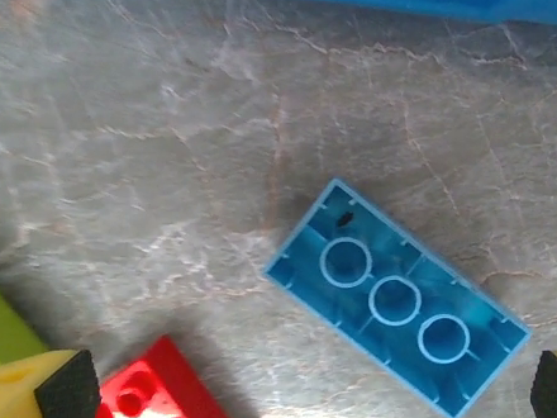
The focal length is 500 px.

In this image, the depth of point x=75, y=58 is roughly 15.4 cm.
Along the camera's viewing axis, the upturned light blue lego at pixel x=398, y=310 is 13.2 cm out.
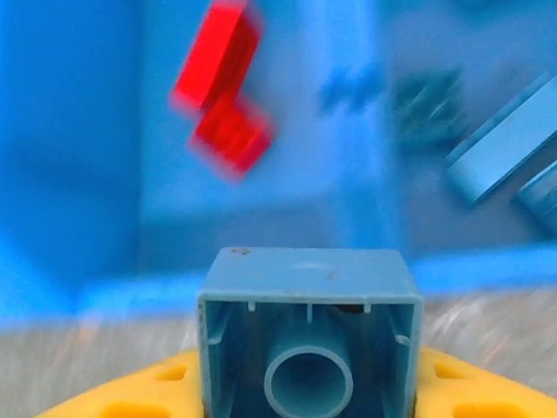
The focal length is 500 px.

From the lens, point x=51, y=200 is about 22.9 cm away.
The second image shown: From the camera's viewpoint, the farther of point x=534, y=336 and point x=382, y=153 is point x=534, y=336.
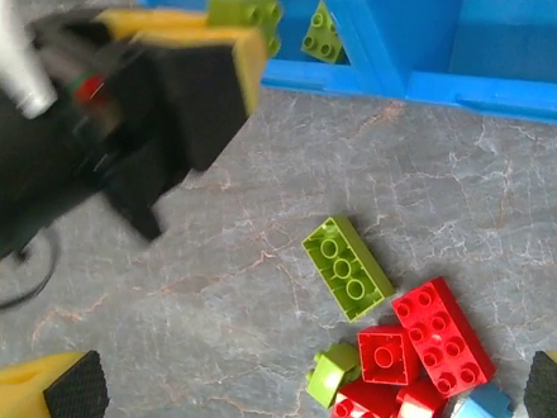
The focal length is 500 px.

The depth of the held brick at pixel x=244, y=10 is 22.4 cm.
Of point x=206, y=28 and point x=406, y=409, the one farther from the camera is point x=406, y=409.
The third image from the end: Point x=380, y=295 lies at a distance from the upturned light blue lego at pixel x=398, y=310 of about 0.6 cm.
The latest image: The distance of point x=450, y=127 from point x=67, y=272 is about 45.2 cm.
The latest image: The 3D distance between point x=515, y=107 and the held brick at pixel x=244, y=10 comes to 13.6 cm.
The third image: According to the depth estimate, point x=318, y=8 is 33.9 cm from the camera.
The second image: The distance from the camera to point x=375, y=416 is 7.9 cm.
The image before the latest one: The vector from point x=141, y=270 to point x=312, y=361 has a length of 22.2 cm.
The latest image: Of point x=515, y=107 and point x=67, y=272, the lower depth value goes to point x=515, y=107.
